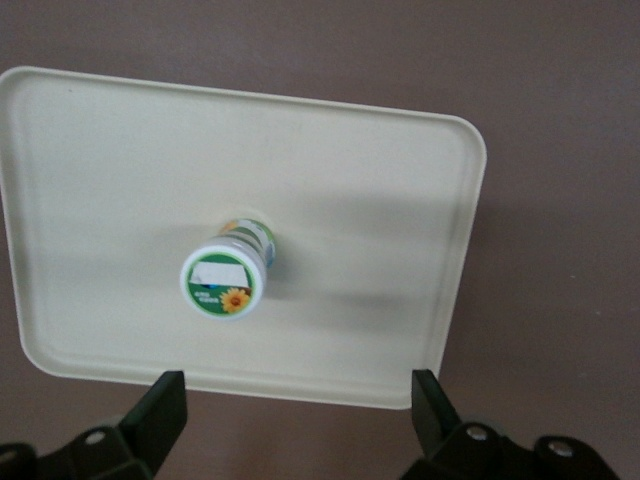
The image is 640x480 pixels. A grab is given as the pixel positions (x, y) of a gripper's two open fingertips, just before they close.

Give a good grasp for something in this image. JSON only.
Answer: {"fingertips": [[186, 238], [277, 295]]}

